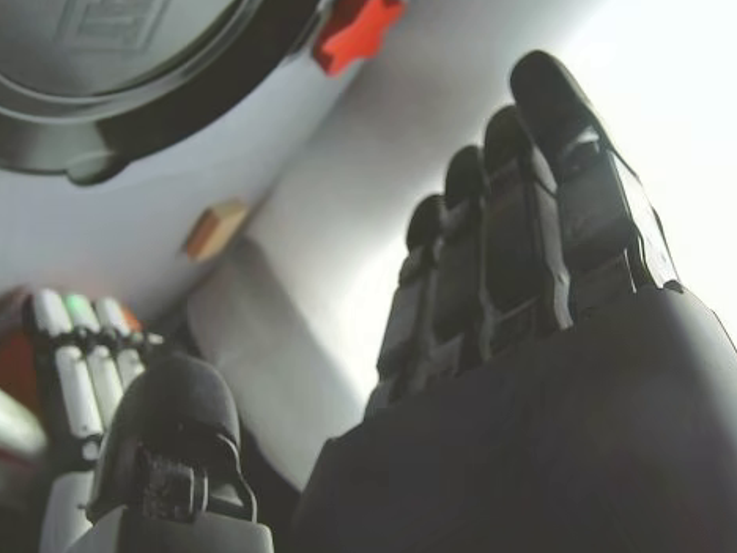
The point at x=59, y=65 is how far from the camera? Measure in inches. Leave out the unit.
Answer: 7.8
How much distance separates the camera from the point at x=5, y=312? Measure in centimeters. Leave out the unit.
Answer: 33.0
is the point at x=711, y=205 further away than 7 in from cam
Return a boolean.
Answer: True
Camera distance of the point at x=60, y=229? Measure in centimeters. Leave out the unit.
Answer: 29.7
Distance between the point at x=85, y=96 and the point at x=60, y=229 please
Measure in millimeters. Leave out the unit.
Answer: 105
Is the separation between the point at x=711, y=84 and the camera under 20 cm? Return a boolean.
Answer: False
